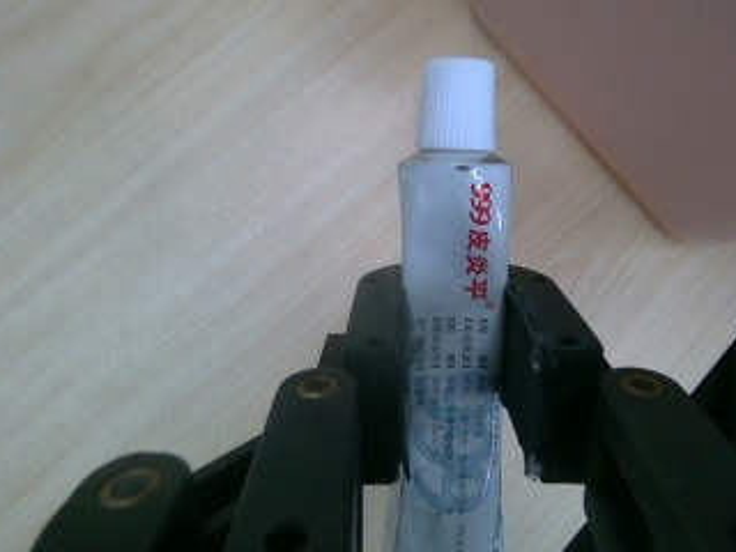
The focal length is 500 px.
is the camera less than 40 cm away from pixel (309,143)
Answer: yes
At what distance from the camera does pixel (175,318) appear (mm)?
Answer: 172 mm
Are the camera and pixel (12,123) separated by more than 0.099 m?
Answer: yes
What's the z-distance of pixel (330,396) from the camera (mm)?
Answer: 67 mm
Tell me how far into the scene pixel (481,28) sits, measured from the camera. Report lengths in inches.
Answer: 7.7 in
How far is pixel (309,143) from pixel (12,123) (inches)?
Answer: 3.7 in
